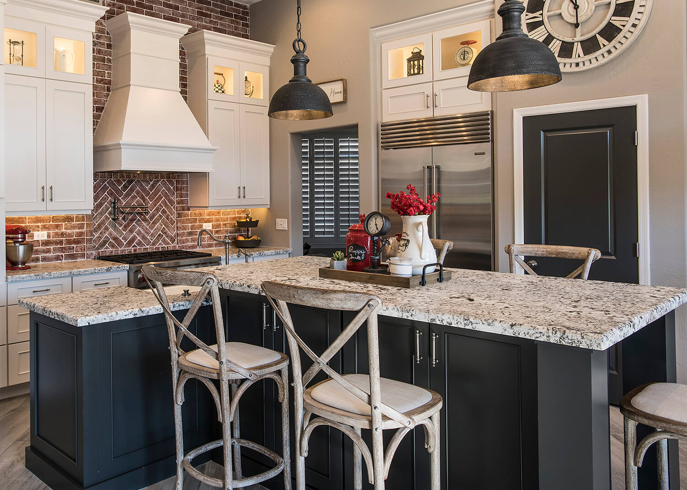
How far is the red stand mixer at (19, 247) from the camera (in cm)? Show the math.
Edges: (18, 224), (19, 269)
Physical size ≈ 34.4 cm
Size in the image = √((19 - 18)² + (269 - 224)²) = 45 px
Focal length ≈ 550 px
Distance from the camera = focal length · physical size / size in the image = 550 · 34.4 / 45 = 420.4 cm
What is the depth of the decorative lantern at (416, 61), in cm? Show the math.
Edges: (415, 47), (415, 75)
Physical size ≈ 24.2 cm
Size in the image = 75 - 47 = 28 px
Distance from the camera = focal length · physical size / size in the image = 550 · 24.2 / 28 = 475.4 cm
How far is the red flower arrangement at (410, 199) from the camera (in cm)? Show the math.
Edges: (385, 194), (435, 209)
Physical size ≈ 23.3 cm
Size in the image = √((435 - 385)² + (209 - 194)²) = 52 px
Distance from the camera = focal length · physical size / size in the image = 550 · 23.3 / 52 = 246.4 cm
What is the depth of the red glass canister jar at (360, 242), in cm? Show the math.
Edges: (360, 214), (360, 271)
Physical size ≈ 27.9 cm
Size in the image = 271 - 214 = 57 px
Distance from the camera = focal length · physical size / size in the image = 550 · 27.9 / 57 = 269.2 cm
